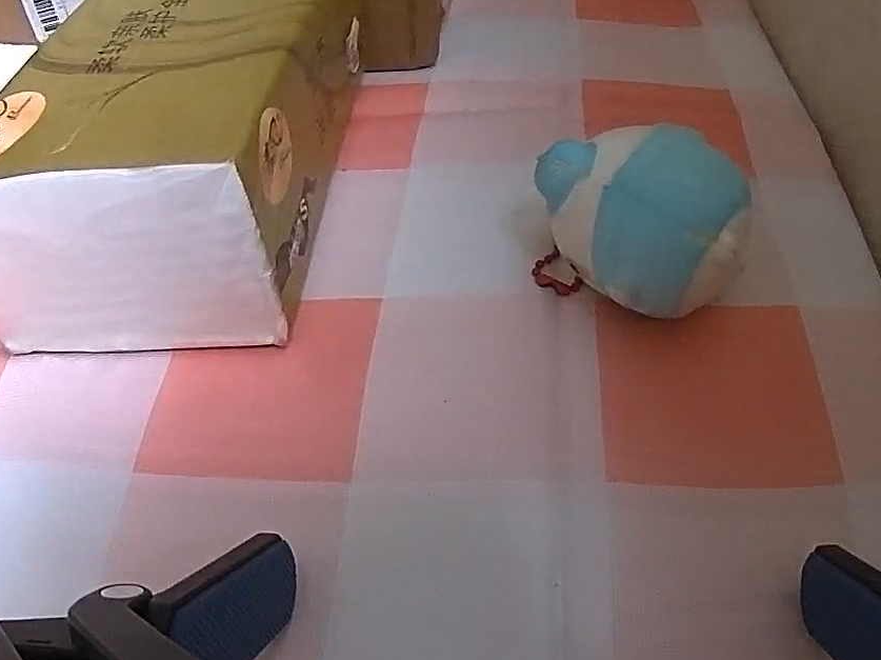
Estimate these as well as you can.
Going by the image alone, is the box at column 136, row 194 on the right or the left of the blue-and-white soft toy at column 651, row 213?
left

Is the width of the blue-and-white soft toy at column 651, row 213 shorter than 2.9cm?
Nope

